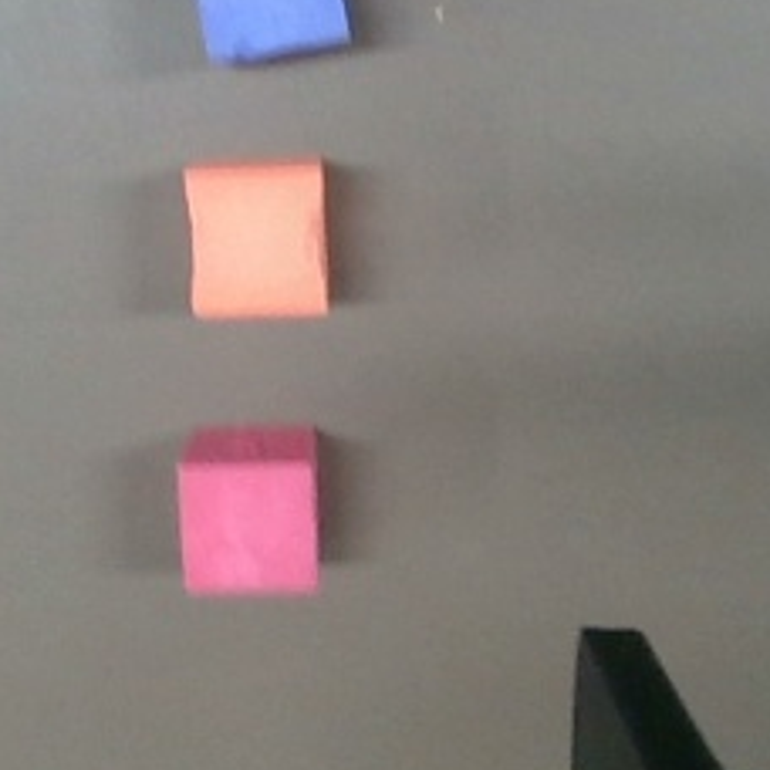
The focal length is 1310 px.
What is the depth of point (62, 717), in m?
0.656
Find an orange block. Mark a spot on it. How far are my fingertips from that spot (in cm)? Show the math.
Where the fingertips would meet: pixel (191, 701), depth ≈ 16.4 cm
Orange block: pixel (251, 211), depth ≈ 56.8 cm
Ahead = object depth − fingertip depth = 56.8 − 16.4 = 40.4 cm
Right of the fingertips ≈ 0.1 cm
Down from the fingertips ≈ -6.0 cm
Total distance = √(ahead² + right² + down²) = √(40.4² + 0.1² + (-6.0)²) = 40.8 cm
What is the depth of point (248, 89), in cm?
62.0
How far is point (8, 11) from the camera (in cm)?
62.0
